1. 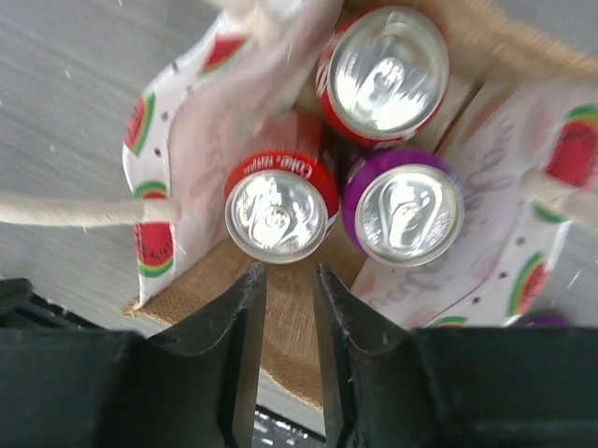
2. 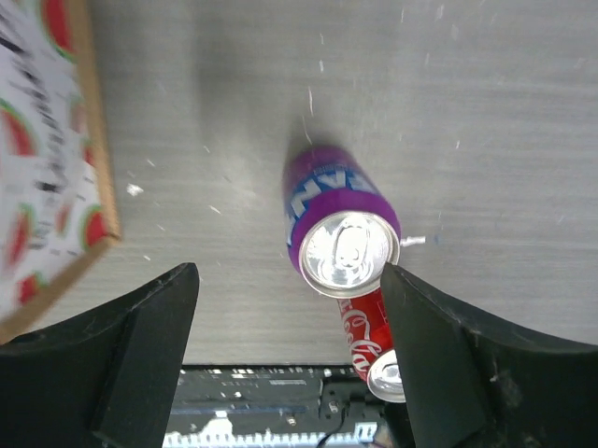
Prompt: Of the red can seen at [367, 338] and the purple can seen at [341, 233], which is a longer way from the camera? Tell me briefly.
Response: The red can, by depth.

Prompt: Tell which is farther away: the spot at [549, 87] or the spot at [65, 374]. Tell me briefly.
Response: My answer is the spot at [549, 87].

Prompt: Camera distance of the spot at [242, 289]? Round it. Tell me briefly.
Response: Approximately 34 cm.

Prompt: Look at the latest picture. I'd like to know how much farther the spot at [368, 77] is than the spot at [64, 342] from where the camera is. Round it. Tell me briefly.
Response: 19 cm, approximately.

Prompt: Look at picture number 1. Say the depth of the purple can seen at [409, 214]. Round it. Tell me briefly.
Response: Its depth is about 19 cm.

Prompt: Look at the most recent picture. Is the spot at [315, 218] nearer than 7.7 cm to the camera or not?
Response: no

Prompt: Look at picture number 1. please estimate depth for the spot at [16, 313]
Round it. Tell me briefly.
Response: 36 cm or so.

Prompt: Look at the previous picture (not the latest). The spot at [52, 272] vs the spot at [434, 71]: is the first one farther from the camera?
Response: yes

